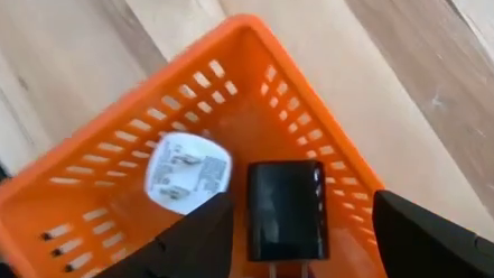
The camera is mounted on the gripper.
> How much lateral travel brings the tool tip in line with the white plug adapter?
44 mm left.
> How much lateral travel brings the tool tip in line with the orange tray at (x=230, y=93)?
32 mm left.
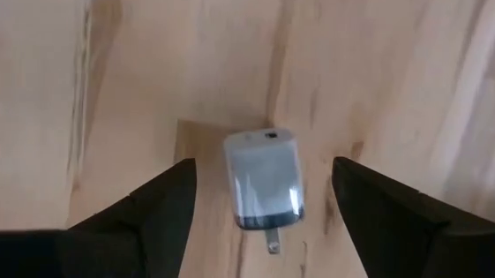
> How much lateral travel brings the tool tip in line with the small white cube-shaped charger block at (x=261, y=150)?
4 mm left.
